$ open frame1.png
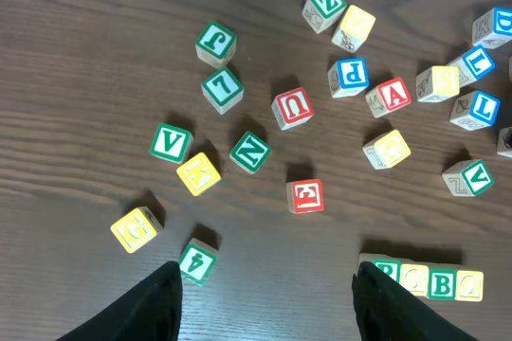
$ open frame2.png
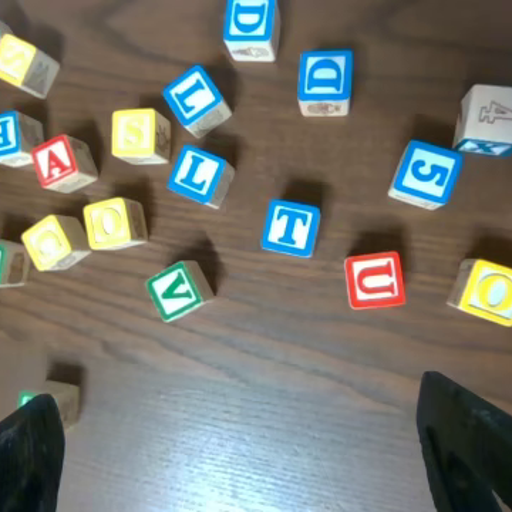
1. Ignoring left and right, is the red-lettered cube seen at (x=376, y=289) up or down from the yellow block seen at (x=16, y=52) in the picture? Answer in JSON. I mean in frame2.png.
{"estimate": "down"}
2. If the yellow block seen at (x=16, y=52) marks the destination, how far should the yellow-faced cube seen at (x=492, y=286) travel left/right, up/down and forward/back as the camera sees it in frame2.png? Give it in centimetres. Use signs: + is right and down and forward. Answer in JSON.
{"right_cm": -29.2, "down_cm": -16.0, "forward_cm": 7.4}
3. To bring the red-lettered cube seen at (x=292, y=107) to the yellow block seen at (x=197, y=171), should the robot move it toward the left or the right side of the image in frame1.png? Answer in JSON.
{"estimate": "left"}
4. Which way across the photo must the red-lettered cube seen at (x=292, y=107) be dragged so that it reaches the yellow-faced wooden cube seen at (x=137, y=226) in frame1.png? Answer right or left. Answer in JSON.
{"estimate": "left"}
